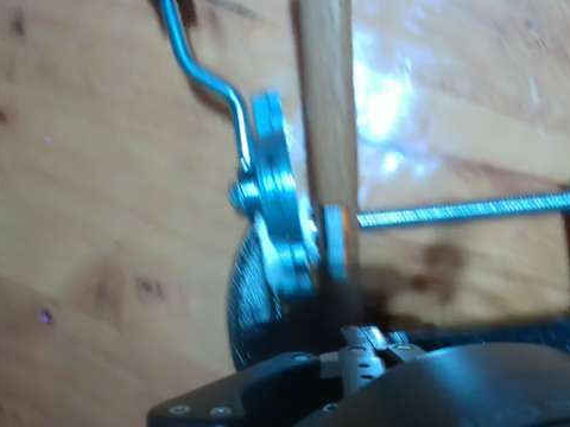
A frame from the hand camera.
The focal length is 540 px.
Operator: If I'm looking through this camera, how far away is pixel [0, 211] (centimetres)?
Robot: about 44.8 centimetres
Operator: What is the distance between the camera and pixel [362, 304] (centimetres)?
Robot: about 42.9 centimetres
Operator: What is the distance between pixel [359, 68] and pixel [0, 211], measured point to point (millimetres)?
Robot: about 319 millimetres
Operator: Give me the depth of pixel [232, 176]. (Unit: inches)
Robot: about 17.0 inches
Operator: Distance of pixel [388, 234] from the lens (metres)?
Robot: about 0.424 metres
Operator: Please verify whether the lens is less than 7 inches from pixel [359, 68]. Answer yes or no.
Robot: no
